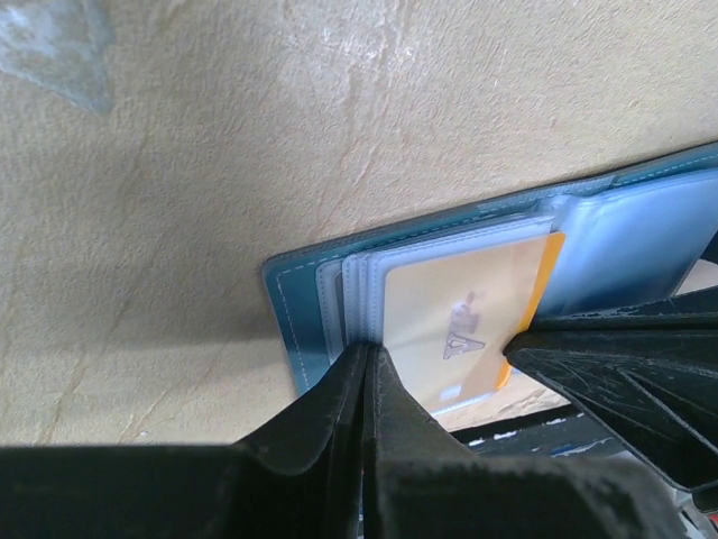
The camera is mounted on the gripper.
- How far from the camera would you say the surface at (383, 284) is? Reply in plain English.
- From where the picture was taken, the surface at (383, 284) is about 129 millimetres away.
- Depth check: is the surface at (186, 234) in front of the surface at (654, 256) from the camera's point of view?
- Yes.
- Tell me how far it is between the surface at (383, 284) and the surface at (186, 234). Reply in plain English.
- The direct distance between the surface at (383, 284) and the surface at (186, 234) works out to 51 millimetres.
- Find the real distance, not the image one, between the surface at (76, 229) and the surface at (669, 409). Reply in plain English.
- The surface at (76, 229) and the surface at (669, 409) are 169 millimetres apart.
- Which is nearest the camera out of the surface at (76, 229) and the surface at (669, 409)? Reply in plain English.
- When the surface at (76, 229) and the surface at (669, 409) are compared by distance to the camera, the closer is the surface at (76, 229).
